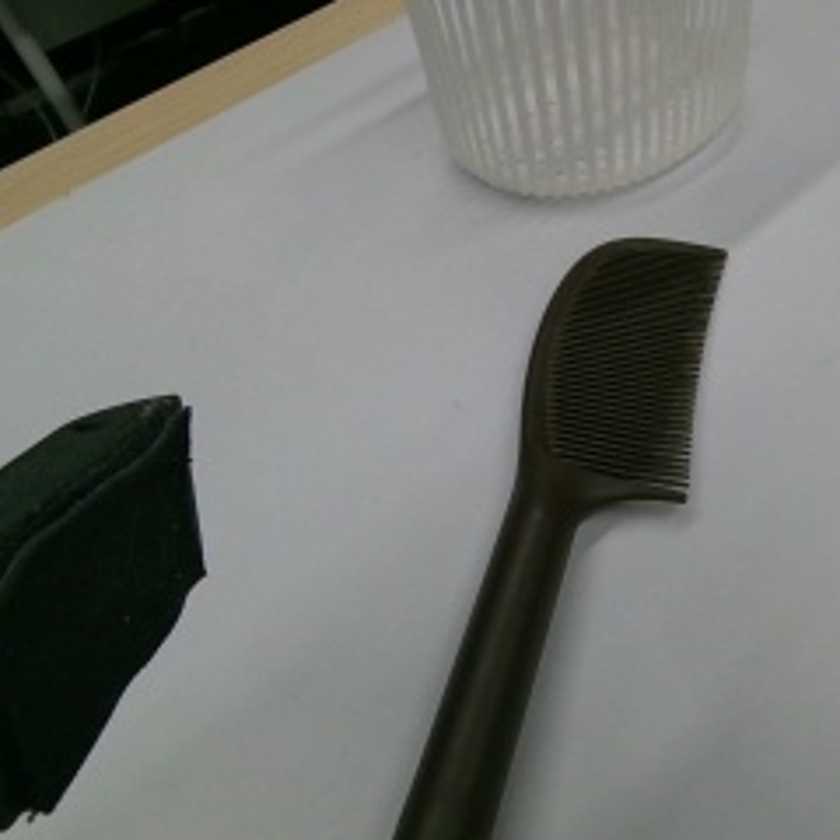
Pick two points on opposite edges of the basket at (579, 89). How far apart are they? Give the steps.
Physical size ≈ 11.7 cm
Edge pixels: (432, 99), (740, 99)
Apparent size = 740 - 432 = 308 px
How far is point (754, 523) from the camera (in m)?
0.191
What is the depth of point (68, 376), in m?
0.258
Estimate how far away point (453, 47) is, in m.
0.250
